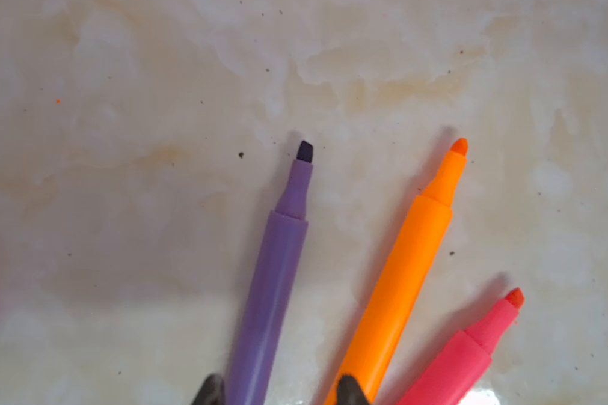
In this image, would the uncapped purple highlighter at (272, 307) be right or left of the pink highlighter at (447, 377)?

left

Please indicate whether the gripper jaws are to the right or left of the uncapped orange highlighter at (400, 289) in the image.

left

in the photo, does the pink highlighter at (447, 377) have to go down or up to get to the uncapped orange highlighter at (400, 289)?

up

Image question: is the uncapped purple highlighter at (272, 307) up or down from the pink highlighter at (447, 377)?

up

